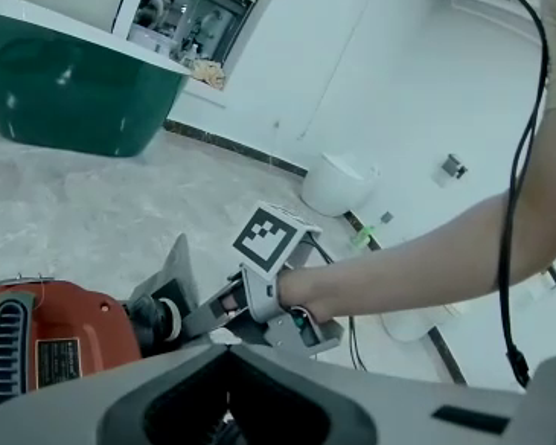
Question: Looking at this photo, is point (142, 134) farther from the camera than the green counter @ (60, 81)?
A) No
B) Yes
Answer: B)

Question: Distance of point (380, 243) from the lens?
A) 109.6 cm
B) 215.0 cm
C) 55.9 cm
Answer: B)

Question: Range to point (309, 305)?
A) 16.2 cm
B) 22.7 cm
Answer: B)

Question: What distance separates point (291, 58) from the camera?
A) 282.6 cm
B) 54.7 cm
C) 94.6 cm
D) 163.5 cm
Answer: D)

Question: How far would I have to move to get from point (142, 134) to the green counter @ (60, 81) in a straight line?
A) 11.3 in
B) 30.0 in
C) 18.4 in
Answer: C)

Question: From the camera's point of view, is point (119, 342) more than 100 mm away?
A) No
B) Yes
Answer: B)

